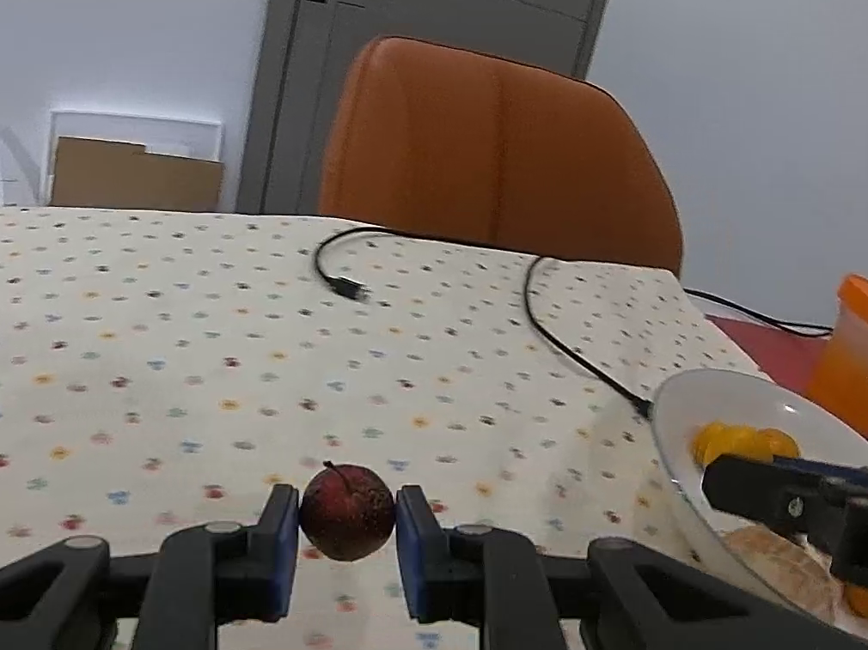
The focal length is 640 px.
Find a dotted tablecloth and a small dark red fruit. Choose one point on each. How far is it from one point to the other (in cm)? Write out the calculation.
Dotted tablecloth: pixel (15, 378), depth ≈ 26.8 cm
Small dark red fruit: pixel (347, 511), depth ≈ 13.9 cm
Offset across the image ≈ 15.7 cm
Depth offset = 26.8 − 13.9 = 12.9 cm
Distance = √(offset across the image² + depth offset²) = √(15.7² + 12.9²) = 20.3 cm
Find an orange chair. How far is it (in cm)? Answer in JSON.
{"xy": [496, 154], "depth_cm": 65.1}
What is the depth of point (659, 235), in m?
0.687
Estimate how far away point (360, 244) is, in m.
0.469
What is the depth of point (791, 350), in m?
0.510
